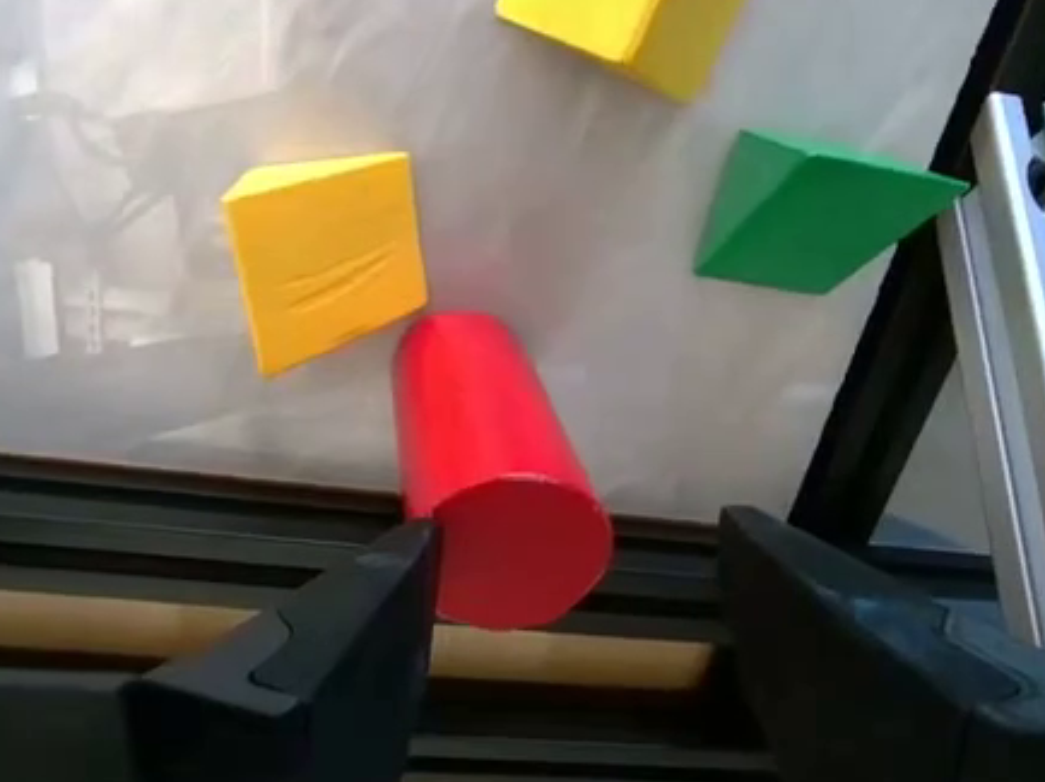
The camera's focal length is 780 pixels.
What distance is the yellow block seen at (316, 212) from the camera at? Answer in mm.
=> It's 123 millimetres away.
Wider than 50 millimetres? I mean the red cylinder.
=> no
